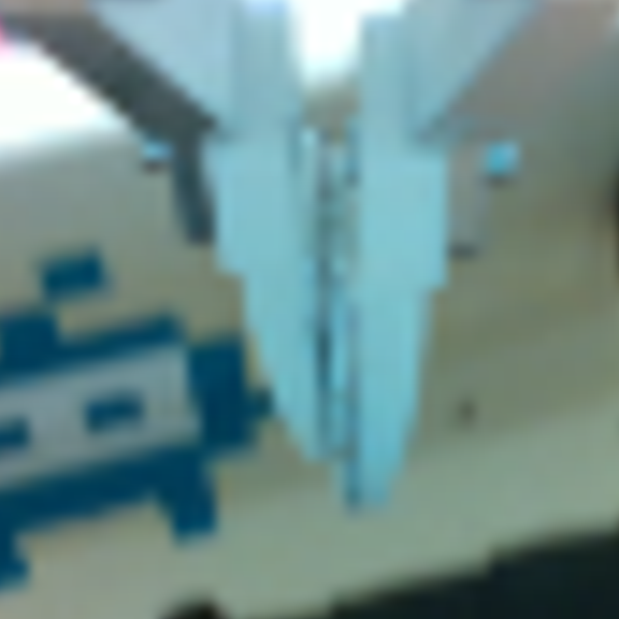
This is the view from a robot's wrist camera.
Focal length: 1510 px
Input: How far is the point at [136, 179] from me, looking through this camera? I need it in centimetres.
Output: 18.5 centimetres
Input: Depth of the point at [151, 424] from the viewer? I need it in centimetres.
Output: 22.7 centimetres
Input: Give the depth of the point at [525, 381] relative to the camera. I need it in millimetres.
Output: 247 millimetres
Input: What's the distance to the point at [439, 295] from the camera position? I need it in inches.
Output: 8.7 inches
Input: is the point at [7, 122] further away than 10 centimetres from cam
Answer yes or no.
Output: yes
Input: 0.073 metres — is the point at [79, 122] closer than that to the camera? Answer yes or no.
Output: no
